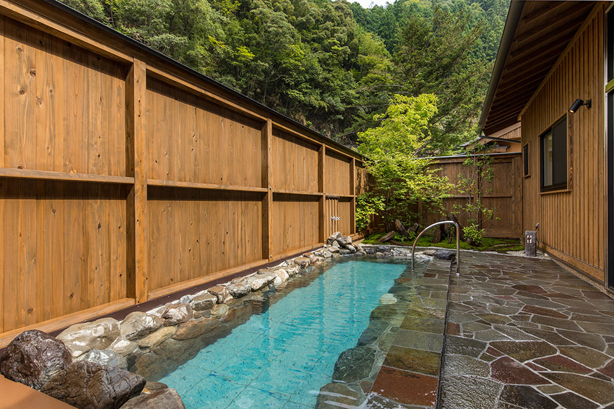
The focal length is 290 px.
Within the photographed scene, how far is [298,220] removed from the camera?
6.09 m

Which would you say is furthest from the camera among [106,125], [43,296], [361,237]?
[361,237]

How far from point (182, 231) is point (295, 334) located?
1.73 meters

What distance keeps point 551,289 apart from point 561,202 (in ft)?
6.49

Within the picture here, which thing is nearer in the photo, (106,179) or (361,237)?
(106,179)

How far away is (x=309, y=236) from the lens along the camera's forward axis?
661 cm

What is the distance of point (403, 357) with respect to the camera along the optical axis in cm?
209

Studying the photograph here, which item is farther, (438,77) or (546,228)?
(438,77)

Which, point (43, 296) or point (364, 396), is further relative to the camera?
point (43, 296)

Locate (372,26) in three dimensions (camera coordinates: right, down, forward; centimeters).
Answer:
(611, -1667, 2730)

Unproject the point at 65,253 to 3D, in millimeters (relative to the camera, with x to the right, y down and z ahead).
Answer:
(-1933, 391, 2334)

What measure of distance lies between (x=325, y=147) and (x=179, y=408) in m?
6.18

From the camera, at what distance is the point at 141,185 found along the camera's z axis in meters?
2.80

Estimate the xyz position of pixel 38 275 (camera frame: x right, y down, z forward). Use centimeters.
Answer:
(-201, 53, 218)

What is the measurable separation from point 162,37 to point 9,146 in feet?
47.8

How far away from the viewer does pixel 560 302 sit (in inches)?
128

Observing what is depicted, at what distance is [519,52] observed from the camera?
14.9 feet

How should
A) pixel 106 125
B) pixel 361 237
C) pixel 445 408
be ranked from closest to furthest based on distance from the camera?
pixel 445 408 → pixel 106 125 → pixel 361 237

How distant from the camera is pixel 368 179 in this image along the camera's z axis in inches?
386

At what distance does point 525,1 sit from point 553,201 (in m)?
3.71

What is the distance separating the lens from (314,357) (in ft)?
7.75

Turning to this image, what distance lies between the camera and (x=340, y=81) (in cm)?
2052

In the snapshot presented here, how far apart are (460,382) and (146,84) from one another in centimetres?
370
